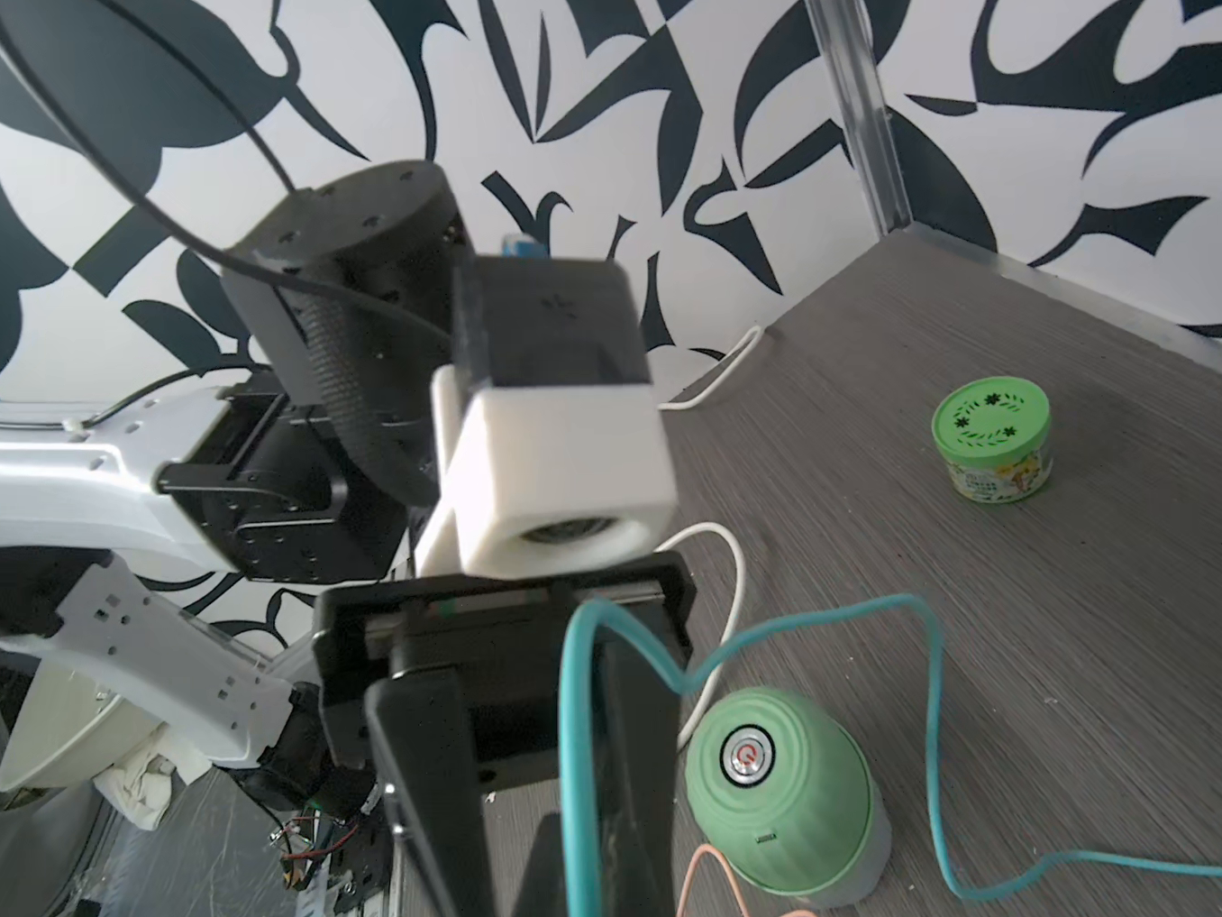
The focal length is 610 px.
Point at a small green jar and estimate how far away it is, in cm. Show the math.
Pixel: (993, 437)
Endpoints: (990, 377), (993, 503)
Apparent span = √((993 - 990)² + (503 - 377)²) = 126 px
True span ≈ 8.1 cm
Distance from the camera = focal length · true span / apparent span = 610 · 8.1 / 126 = 39.2 cm
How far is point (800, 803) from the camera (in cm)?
27.3
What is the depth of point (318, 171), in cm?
58.1
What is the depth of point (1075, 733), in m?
0.324
